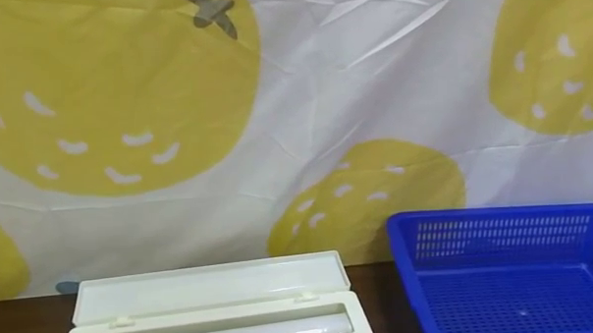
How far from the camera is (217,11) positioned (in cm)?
50.0

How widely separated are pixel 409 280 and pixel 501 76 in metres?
0.30

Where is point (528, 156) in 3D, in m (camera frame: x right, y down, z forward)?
(0.319, -0.013, 0.706)

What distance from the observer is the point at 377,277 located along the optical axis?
76.4cm

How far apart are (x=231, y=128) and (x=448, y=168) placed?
309 millimetres

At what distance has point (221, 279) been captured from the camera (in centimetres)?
62.7

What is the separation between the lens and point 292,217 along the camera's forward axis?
678 mm

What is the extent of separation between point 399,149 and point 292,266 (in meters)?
0.22

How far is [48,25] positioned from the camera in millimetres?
473

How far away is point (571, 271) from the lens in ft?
2.42

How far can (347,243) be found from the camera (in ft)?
2.42

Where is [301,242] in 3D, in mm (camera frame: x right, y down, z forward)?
(7, 123, 728)

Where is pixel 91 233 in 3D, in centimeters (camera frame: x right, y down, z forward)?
(-26.0, 9.4, 63.2)

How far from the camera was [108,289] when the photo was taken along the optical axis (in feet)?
2.00

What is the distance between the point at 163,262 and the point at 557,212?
0.58m

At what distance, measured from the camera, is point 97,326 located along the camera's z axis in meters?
0.56

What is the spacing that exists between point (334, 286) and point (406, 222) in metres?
0.16
